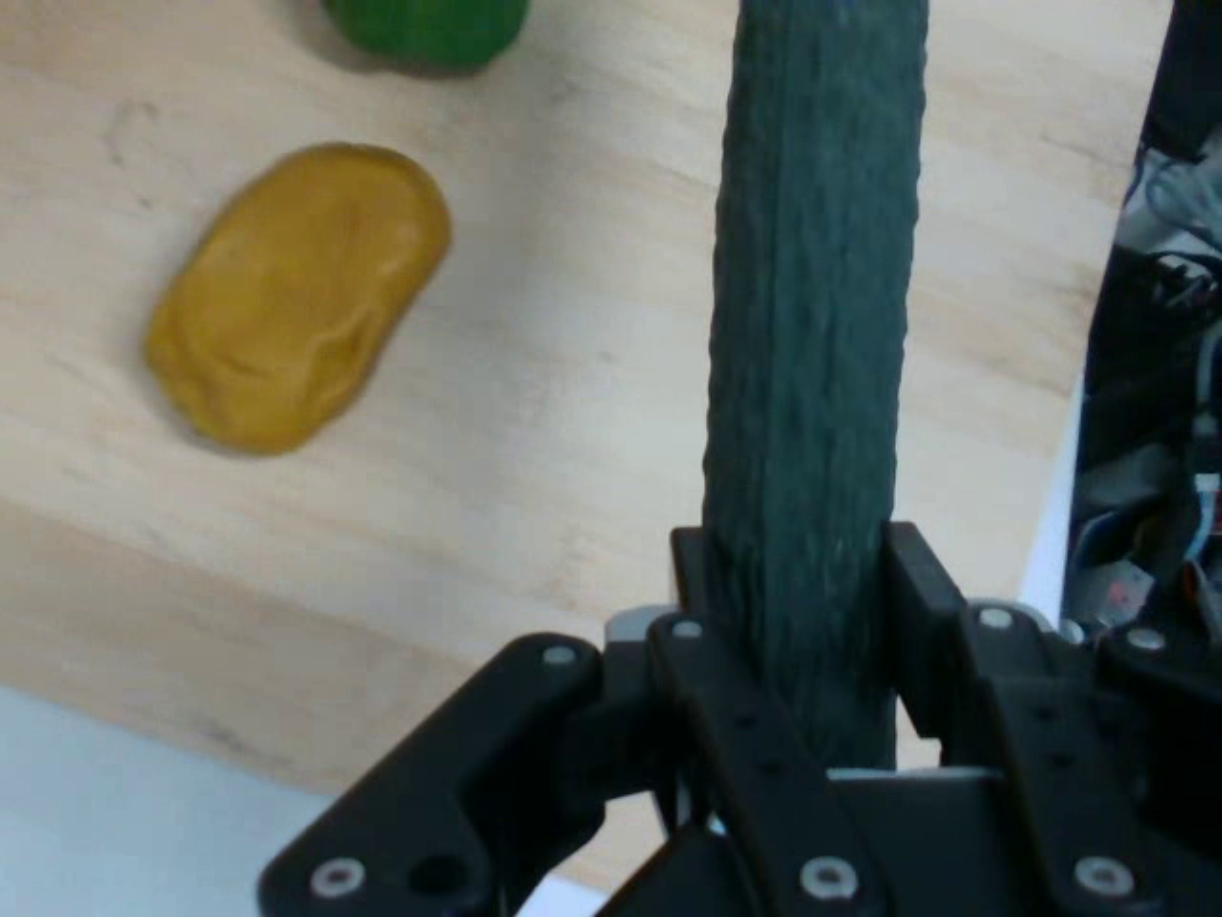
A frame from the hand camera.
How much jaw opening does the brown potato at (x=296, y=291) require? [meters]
0.052 m
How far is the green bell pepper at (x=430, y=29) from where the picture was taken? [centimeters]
33.8 cm
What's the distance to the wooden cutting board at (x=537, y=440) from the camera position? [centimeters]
34.3 cm
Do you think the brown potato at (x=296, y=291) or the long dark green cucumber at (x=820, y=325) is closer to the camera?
the long dark green cucumber
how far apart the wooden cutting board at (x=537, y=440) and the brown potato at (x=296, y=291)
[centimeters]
8.3 cm
